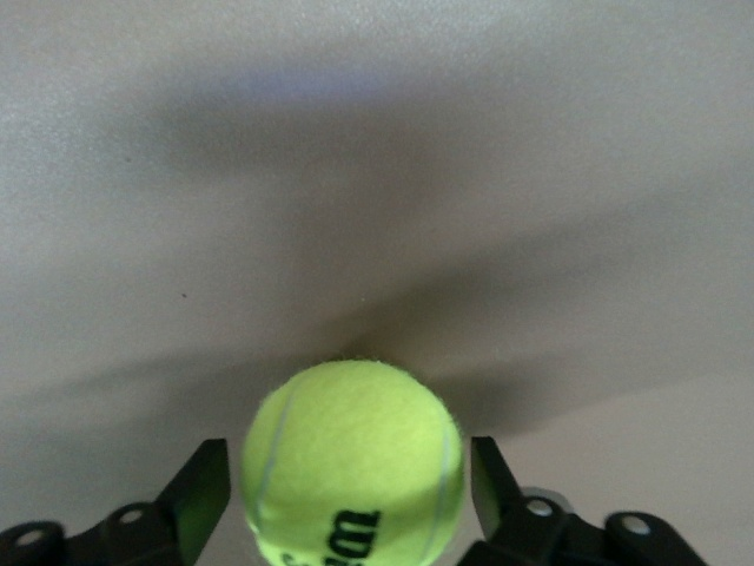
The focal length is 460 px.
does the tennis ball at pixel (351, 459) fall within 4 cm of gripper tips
nope
